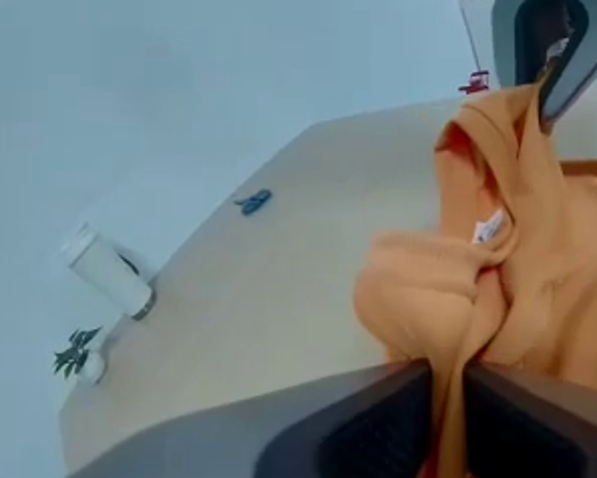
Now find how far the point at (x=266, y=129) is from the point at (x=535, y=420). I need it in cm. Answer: 91.0
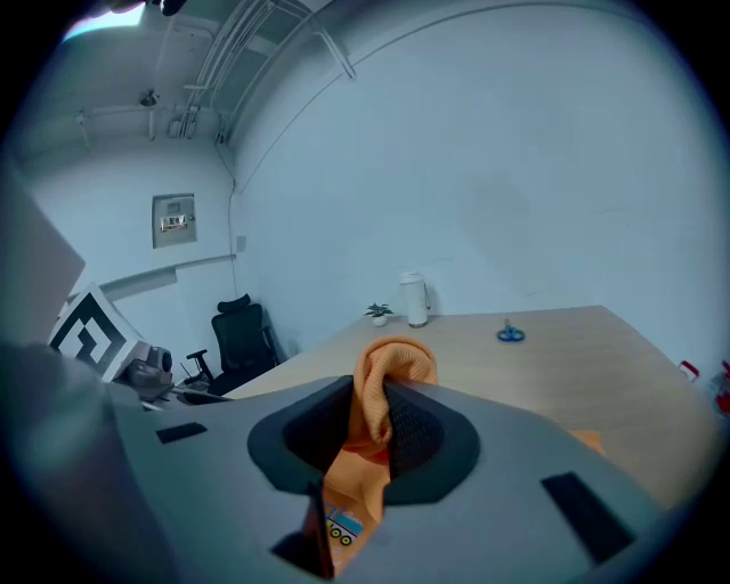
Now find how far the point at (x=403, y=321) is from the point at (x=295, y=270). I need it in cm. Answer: 81.3
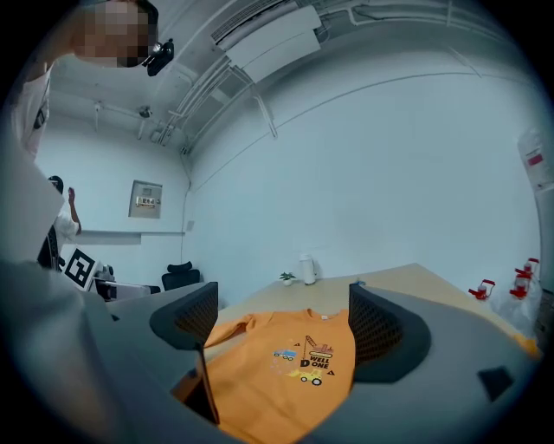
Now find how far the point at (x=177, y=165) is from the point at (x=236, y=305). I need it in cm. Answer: 249.2
